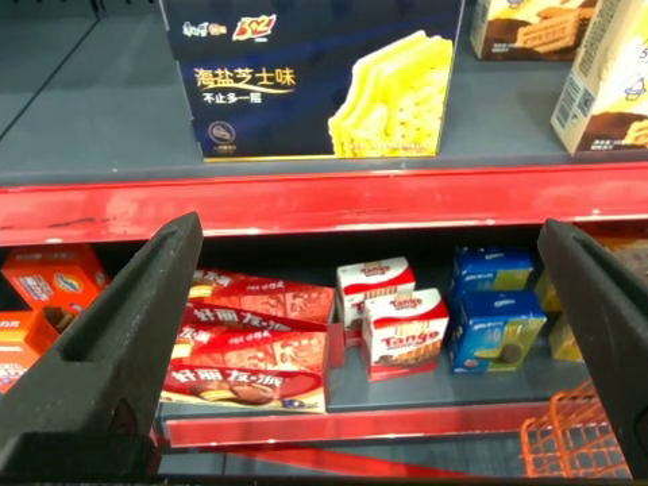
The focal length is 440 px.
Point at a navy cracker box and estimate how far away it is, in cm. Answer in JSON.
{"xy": [315, 74], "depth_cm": 26.8}
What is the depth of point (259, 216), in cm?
32.1
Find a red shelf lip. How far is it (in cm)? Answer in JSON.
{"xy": [432, 197], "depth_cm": 33.3}
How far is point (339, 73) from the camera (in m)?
0.269
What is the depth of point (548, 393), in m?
0.560
